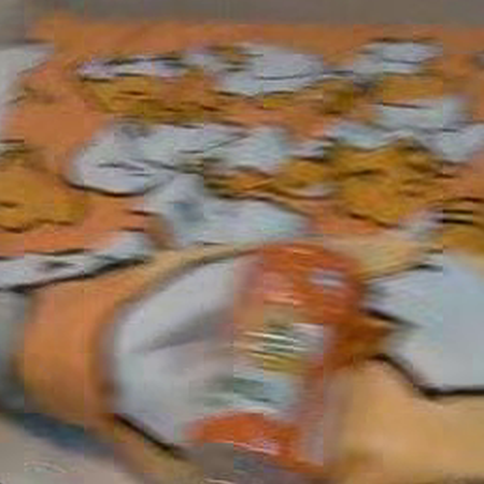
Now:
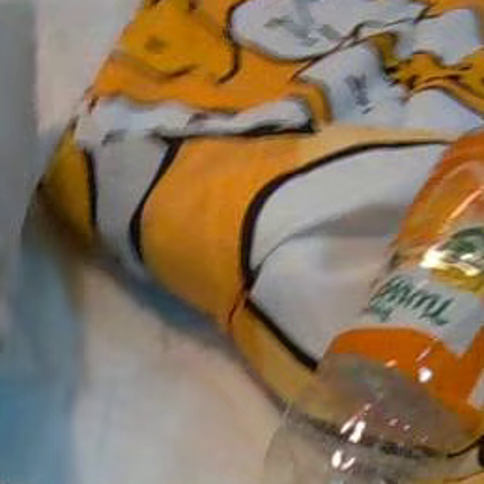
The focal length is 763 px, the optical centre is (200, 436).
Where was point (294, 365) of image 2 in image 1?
[165, 459]
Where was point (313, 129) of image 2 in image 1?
[147, 257]
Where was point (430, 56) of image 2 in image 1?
[246, 170]
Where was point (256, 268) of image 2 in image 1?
[122, 383]
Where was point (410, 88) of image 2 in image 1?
[233, 201]
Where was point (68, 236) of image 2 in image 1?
out of view
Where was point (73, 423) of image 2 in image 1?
out of view
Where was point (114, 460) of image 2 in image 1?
out of view
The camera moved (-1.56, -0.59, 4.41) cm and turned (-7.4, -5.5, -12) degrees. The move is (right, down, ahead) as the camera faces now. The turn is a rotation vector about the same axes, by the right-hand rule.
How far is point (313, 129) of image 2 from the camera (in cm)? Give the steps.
Same point in image 1: (147, 257)
Lens distortion: small
Without the rotation = (147, 257) rotated by (7.4, 5.5, 12) degrees = (270, 150)
Parallax in x = 270 - 313 = -43 px
Pixels from centre = 270 - 200 = 70 px
Depth = (focal length × move right - pixels from centre × move ahead) / parallax = (763 × (-1.56) - 70 × 4.41) / (-43) = (-1190.28 - 308.7) / (-43) = -1498.98 / (-43) = 34.9 cm
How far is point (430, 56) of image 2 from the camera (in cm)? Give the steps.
Same point in image 1: (246, 170)
Lens distortion: small
Without the rotation = (246, 170) rotated by (7.4, 5.5, 12) degrees = (394, 74)
Parallax in x = 394 - 430 = -36 px
Pixels from centre = 394 - 200 = 194 px
Depth = (focal length × move right - pixels from centre × move ahead) / parallax = (763 × (-1.56) - 194 × 4.41) / (-36) = (-1190.28 - 855.54) / (-36) = -2045.82 / (-36) = 56.8 cm
